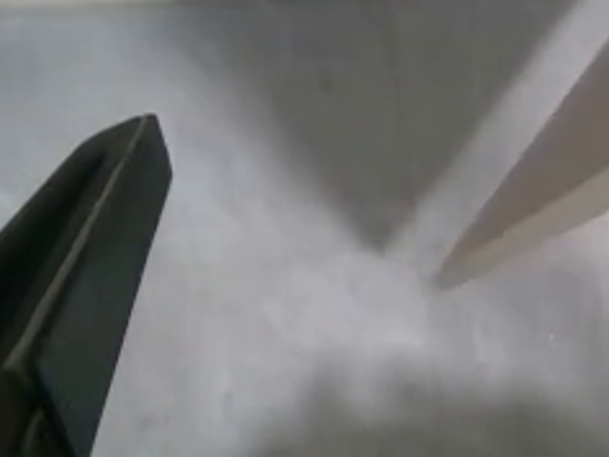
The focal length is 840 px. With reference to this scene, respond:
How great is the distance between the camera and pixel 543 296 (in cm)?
77.2

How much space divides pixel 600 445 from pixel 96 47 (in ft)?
1.940

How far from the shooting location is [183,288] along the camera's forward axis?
75.8 centimetres

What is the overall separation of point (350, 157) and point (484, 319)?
0.195m

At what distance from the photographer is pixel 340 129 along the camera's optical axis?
77.4cm

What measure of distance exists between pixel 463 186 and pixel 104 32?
1.172 ft

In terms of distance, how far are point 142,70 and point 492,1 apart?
338 mm

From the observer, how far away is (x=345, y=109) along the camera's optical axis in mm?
777

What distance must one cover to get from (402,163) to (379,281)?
0.364 feet

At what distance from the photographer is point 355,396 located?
76.1 cm

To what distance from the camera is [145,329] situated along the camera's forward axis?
755 mm

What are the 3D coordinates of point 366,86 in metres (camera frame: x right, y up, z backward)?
(0.059, 0.134, -0.780)

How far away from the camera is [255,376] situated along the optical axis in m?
0.760

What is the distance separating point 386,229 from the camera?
0.768 m

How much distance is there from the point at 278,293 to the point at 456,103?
0.241 metres

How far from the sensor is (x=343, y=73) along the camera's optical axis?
0.781m

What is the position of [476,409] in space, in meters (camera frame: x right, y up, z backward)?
(0.159, -0.165, -0.763)

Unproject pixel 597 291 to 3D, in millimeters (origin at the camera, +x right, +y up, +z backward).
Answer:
(280, -60, -775)
